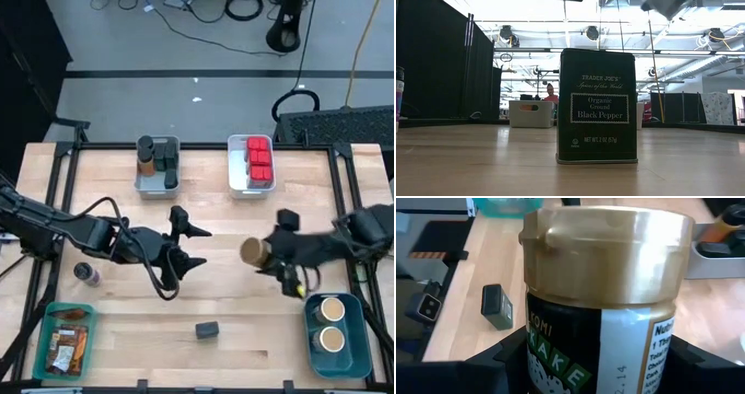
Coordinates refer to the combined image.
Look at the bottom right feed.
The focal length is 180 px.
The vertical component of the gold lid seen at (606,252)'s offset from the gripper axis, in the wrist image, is 5 centimetres up.
